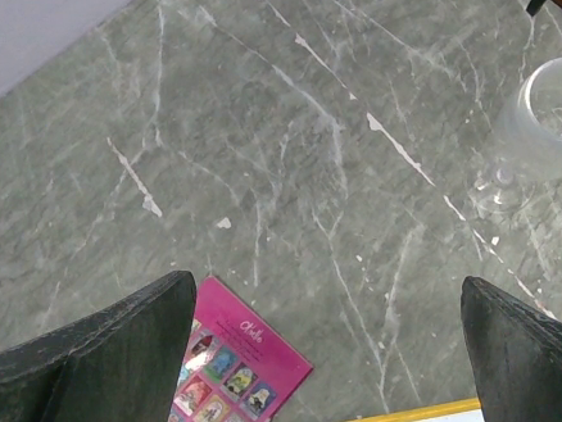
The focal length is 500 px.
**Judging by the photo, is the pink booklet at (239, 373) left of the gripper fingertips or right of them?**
left

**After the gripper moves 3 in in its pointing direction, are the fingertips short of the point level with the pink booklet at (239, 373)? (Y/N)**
Y

